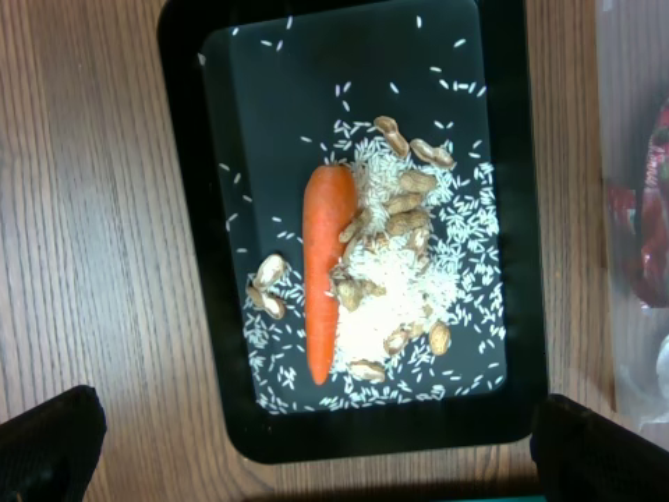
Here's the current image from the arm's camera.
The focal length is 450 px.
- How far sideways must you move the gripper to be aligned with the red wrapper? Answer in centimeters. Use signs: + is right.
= 18.1
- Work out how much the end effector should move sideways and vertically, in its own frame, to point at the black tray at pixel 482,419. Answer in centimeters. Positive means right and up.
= 10.5, -15.2
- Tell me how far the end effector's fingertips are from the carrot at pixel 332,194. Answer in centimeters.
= 17.2
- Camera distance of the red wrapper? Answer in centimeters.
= 23.7
